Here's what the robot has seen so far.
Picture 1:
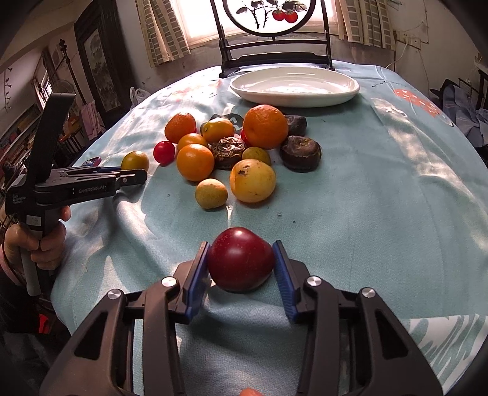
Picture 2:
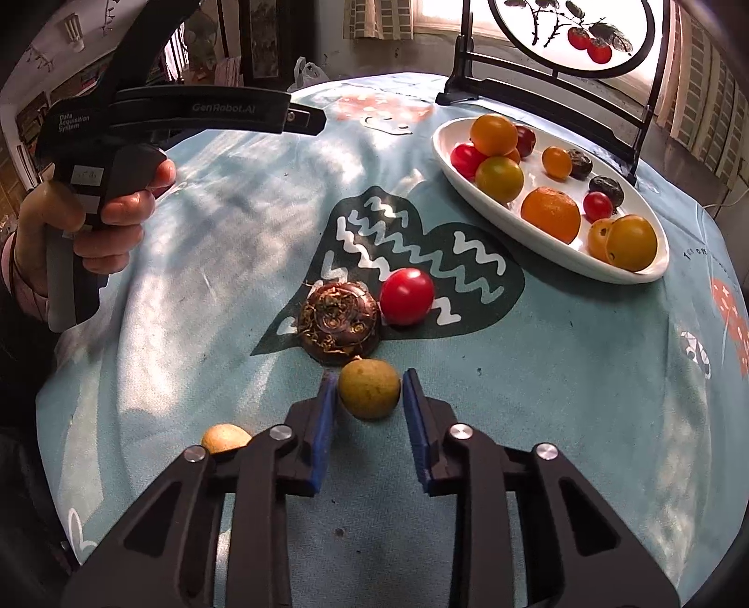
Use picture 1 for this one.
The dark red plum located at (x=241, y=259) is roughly thirty-seven millimetres across.
